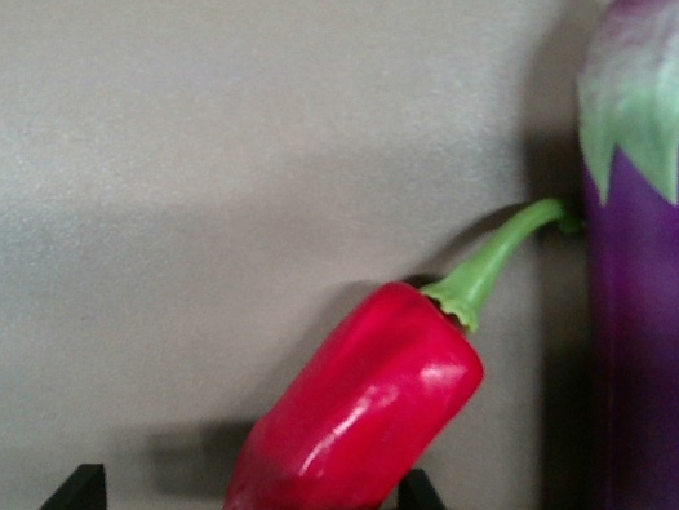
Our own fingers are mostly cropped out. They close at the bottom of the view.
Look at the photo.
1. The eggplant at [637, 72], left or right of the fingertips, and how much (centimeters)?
8.1 right
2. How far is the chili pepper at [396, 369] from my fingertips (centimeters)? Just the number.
7.9
